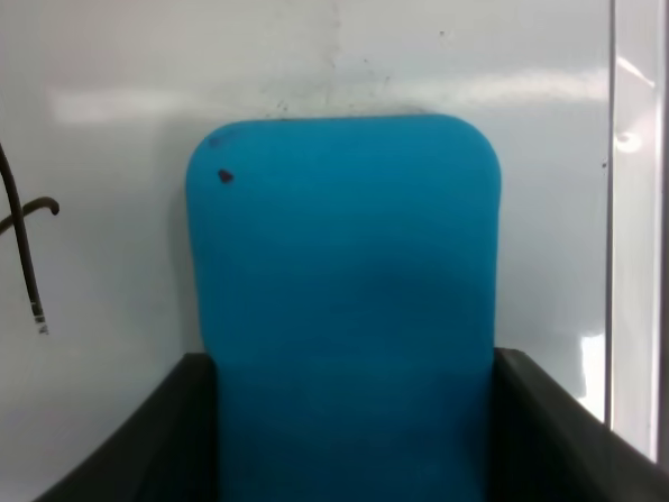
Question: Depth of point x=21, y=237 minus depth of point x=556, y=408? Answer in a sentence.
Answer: Taking point x=556, y=408 as the reference, point x=21, y=237 is farther away by 3.4 centimeters.

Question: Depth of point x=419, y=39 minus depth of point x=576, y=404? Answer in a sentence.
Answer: Taking point x=576, y=404 as the reference, point x=419, y=39 is farther away by 2.1 centimeters.

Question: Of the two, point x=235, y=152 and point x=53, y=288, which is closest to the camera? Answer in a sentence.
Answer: Looking at point x=235, y=152 and point x=53, y=288, the camera sits closer to point x=235, y=152.

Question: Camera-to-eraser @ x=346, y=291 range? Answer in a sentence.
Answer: The image puts the eraser @ x=346, y=291 at a depth of 11.5 centimeters.

